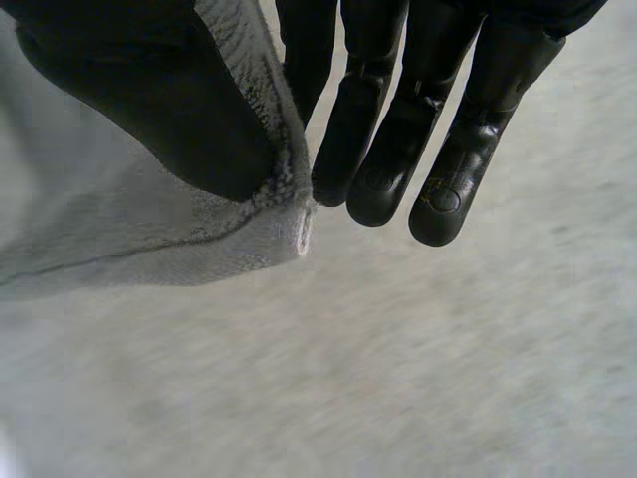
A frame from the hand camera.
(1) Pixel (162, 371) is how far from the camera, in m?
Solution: Looks like 0.516 m.
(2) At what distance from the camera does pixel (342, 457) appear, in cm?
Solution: I'd estimate 56.8 cm.
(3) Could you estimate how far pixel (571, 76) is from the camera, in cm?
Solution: About 67.5 cm from the camera.
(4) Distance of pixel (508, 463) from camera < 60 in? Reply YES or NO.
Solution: YES
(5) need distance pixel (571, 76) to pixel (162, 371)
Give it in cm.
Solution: I'd say 80.9 cm.
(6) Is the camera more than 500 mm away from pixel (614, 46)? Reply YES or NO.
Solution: YES
